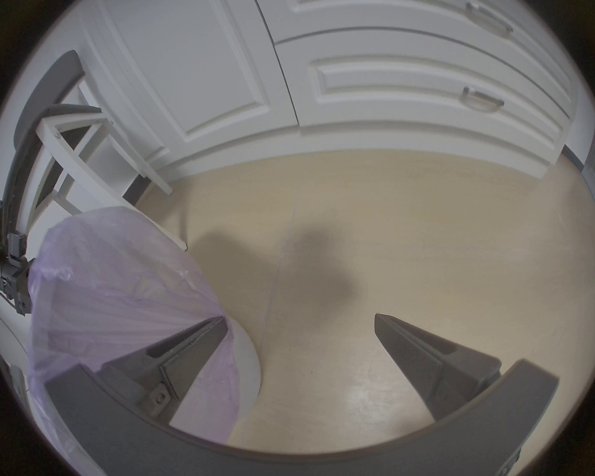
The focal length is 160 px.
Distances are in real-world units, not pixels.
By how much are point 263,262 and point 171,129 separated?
1.617 ft

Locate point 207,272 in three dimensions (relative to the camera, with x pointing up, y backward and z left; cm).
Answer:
(-6.8, -29.2, 18.0)

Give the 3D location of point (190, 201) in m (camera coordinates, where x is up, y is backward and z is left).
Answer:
(0.116, -0.446, 0.341)

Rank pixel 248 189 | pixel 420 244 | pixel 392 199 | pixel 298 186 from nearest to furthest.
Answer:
pixel 420 244 → pixel 392 199 → pixel 298 186 → pixel 248 189

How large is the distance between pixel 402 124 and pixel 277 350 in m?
0.48

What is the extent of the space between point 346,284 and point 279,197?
0.22 m

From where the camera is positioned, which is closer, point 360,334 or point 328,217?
point 360,334

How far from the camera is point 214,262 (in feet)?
0.98

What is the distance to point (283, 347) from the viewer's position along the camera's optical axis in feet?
0.64

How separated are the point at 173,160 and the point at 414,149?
750 mm

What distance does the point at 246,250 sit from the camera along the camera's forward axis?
11.50 inches

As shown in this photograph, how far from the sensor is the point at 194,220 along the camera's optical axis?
15.33 inches

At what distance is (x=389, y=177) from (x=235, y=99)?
1.222ft

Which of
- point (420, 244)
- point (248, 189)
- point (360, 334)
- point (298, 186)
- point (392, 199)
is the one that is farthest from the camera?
point (248, 189)

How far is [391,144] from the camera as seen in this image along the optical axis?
31.1 centimetres

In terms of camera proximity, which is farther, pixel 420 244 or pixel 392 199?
pixel 392 199

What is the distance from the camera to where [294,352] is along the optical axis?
0.622 feet

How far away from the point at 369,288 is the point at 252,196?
31.1cm

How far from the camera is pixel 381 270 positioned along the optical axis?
0.21 meters

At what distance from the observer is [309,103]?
266 millimetres

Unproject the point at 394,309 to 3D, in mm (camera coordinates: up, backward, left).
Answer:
(-94, -182, -129)

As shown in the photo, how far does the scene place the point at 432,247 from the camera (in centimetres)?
20.2

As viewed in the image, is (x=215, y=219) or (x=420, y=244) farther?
(x=215, y=219)
